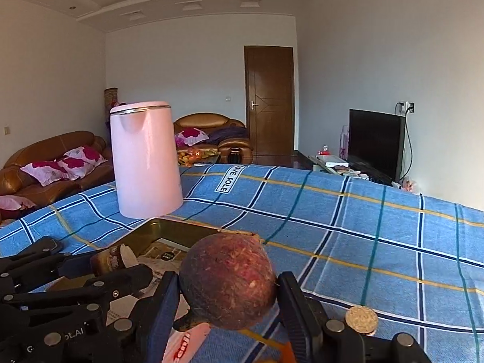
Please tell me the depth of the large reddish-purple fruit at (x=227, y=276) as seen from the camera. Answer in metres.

It's 0.10 metres away.

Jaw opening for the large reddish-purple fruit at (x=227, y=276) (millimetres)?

44 millimetres or so.

